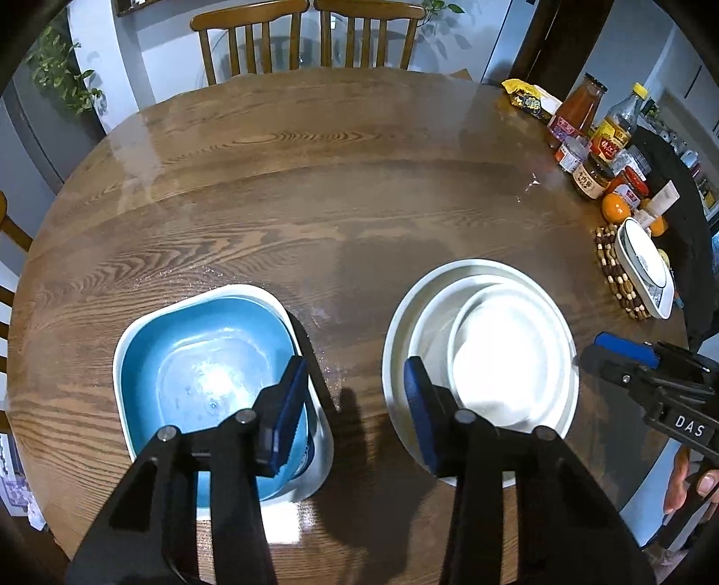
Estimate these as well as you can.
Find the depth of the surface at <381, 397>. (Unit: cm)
17.3 centimeters

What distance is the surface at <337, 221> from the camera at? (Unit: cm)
22.8 centimeters

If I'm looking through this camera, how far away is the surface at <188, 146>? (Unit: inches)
10.3 inches

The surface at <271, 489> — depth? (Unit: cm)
11.0 centimeters

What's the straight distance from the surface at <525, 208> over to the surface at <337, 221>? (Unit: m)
0.220 meters

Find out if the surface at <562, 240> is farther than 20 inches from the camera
no

